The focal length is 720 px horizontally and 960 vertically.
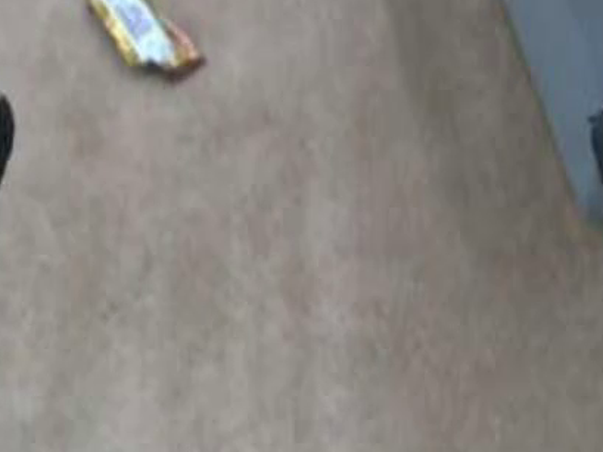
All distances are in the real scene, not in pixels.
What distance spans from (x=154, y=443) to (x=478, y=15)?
46.8cm

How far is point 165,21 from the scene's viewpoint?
0.78m

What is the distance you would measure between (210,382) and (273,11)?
363 mm

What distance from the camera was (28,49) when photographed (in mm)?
807

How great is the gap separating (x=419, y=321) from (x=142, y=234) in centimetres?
25.1

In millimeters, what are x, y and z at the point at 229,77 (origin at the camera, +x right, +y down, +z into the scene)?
(-77, -119, 748)

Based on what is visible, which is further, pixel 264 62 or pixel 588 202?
pixel 264 62

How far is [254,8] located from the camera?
805mm

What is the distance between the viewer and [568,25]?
0.58 m

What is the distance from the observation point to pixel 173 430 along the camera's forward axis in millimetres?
545

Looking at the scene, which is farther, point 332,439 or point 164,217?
point 164,217

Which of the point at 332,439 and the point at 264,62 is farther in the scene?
the point at 264,62

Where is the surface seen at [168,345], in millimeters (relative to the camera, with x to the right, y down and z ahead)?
(-108, 71, 583)

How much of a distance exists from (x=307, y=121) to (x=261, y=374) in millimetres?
218

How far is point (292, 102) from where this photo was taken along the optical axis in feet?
2.35

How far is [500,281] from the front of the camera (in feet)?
1.93

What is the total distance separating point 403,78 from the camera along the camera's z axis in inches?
28.34

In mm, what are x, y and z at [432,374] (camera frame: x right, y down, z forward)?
(96, 81, 550)

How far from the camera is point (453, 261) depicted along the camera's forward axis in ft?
1.97

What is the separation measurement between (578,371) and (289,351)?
0.21 meters

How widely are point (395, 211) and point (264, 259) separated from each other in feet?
0.39
